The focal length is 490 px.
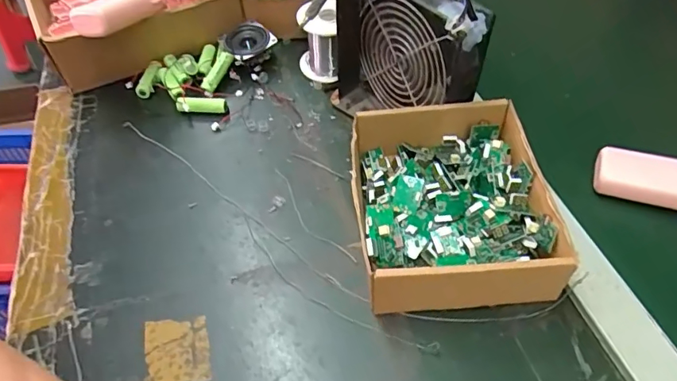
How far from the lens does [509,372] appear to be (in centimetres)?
32.8

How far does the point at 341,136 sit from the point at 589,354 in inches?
10.83

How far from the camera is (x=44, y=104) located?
52.1cm

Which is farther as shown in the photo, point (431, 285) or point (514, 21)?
point (514, 21)

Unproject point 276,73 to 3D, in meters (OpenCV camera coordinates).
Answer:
(-0.069, -0.130, 0.547)

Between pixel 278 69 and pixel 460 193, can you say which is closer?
pixel 460 193

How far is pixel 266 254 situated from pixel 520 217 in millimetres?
201

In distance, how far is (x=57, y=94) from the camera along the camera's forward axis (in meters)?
0.522

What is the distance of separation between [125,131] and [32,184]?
0.309ft

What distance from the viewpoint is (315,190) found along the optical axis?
0.437 m

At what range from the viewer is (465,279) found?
12.89 inches

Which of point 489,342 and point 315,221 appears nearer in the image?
point 489,342

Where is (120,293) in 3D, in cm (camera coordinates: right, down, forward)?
(-16.6, 7.9, 37.7)

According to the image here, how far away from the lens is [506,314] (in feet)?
1.164

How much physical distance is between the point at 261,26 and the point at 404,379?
0.406 meters

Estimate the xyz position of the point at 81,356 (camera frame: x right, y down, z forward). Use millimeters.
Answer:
(-181, 117, 348)

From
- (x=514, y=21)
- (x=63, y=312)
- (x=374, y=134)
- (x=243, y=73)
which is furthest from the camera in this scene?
(x=514, y=21)

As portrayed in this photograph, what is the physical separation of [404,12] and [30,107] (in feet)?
3.702

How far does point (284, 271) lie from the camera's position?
387 millimetres

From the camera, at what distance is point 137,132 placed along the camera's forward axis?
48.8cm

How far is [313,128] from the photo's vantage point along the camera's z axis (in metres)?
0.482

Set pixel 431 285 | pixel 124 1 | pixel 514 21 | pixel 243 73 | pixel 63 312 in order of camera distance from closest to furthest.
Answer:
pixel 431 285, pixel 63 312, pixel 124 1, pixel 243 73, pixel 514 21

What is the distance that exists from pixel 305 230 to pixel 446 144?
15.0 centimetres
